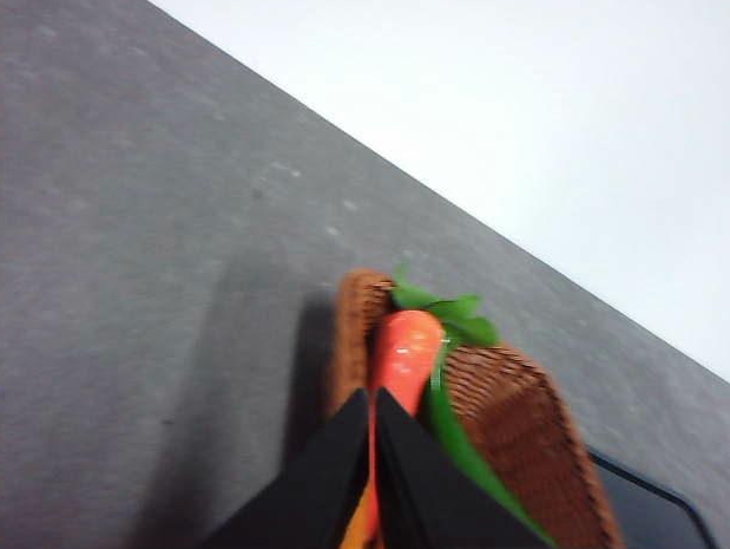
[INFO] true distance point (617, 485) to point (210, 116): 52cm
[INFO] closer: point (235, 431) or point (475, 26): point (235, 431)
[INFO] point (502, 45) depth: 69cm
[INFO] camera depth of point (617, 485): 49cm
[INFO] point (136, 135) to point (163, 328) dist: 20cm
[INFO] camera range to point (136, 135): 43cm
